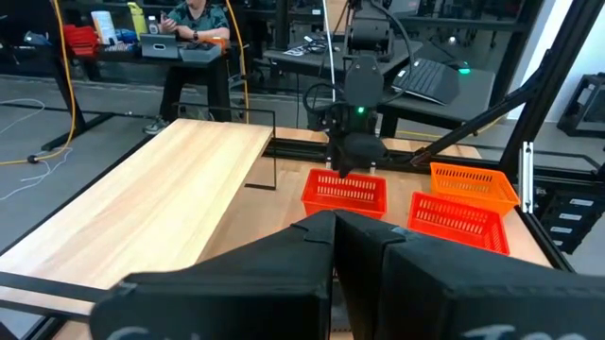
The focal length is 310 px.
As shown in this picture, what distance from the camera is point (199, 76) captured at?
2181 mm

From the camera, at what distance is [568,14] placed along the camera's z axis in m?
0.551

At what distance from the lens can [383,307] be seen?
0.062m

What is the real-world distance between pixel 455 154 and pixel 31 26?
2.795 meters

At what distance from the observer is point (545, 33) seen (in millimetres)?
2599

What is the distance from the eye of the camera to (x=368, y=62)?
0.450 m

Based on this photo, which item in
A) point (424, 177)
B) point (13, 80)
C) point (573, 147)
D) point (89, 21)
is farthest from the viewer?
point (13, 80)

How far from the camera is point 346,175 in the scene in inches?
23.58

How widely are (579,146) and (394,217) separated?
3266 mm

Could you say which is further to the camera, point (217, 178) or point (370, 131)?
point (370, 131)

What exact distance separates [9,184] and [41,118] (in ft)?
3.798

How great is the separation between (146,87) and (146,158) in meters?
3.646

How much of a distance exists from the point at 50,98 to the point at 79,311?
13.092 feet

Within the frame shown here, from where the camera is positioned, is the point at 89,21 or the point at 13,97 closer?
the point at 89,21

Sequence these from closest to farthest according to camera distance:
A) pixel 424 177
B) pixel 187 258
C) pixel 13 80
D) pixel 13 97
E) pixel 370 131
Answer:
pixel 187 258
pixel 370 131
pixel 424 177
pixel 13 97
pixel 13 80

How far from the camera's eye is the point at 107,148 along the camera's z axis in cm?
241.0

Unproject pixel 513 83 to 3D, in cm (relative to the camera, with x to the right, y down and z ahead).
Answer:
(196.9, -84.8, 286.0)

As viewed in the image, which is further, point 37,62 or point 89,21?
point 37,62

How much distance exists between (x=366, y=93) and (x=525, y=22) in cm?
327.1

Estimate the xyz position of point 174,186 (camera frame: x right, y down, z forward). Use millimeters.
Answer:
(-179, 18, 418)

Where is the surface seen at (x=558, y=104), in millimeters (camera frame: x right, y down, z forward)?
(2712, -740, 3243)

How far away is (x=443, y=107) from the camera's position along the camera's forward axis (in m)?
0.977

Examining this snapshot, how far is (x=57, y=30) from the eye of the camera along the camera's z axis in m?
2.081
